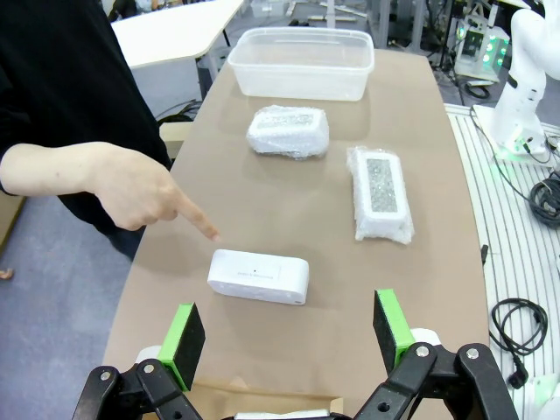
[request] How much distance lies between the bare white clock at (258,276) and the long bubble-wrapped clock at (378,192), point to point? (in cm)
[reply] It's about 23.1 cm.
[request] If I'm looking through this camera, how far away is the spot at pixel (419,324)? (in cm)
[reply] I'd say 42.2 cm.
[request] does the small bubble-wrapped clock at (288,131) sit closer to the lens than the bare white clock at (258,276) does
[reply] no
